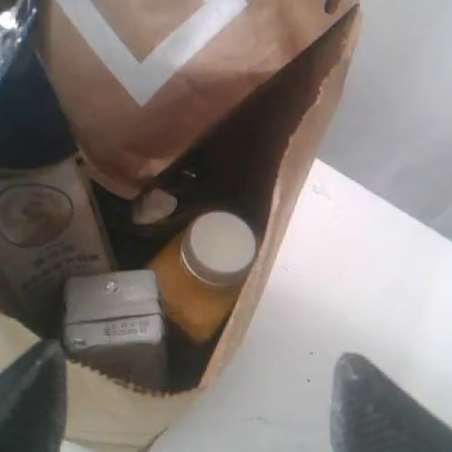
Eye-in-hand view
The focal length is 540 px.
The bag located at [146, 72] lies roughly 17.3 cm from the fingertips.
